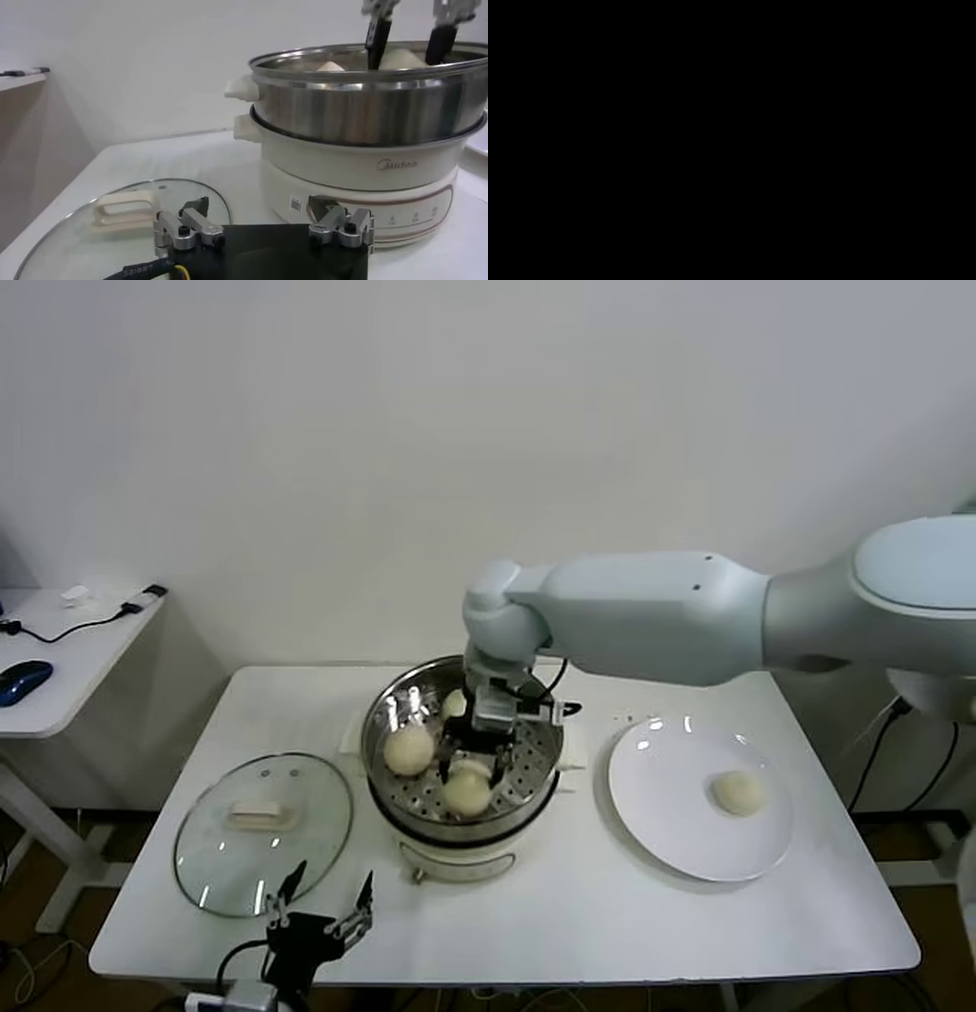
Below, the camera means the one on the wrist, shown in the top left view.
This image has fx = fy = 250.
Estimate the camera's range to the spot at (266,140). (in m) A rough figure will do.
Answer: 0.33 meters
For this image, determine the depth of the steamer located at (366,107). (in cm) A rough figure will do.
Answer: 23 centimeters
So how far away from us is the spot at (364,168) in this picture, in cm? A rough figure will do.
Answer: 26 centimeters
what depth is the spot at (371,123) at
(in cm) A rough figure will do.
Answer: 23 centimeters
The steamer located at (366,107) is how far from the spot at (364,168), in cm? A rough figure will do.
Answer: 7 centimeters
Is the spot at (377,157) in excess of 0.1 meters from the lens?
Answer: yes
